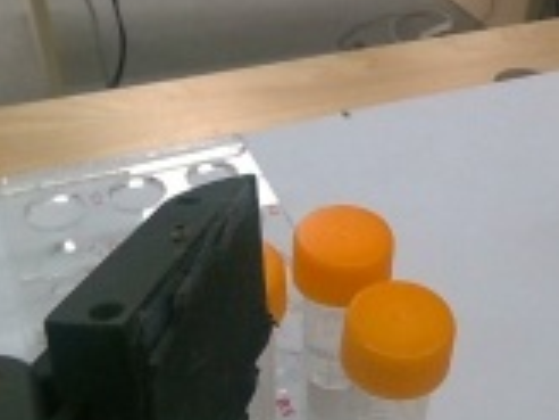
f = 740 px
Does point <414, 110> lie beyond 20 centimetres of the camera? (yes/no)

yes

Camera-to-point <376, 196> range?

35.9 centimetres

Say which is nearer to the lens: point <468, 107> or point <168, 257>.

point <168, 257>

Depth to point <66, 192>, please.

25.1 centimetres

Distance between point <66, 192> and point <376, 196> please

15.5 centimetres

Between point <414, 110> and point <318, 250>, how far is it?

28.6 centimetres

